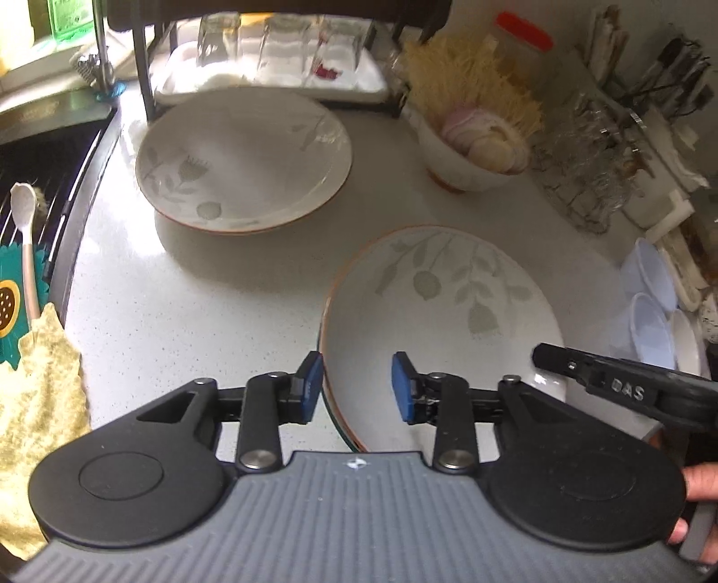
Of point (564, 121) and point (202, 200), the camera is farther from point (564, 121).
The distance between the camera and the dish rack at (177, 84) comes out to 0.302 m.
The range from the camera to point (352, 64) is 0.344 m.
Of the pair point (269, 162) and point (512, 35), the one farther out is point (512, 35).
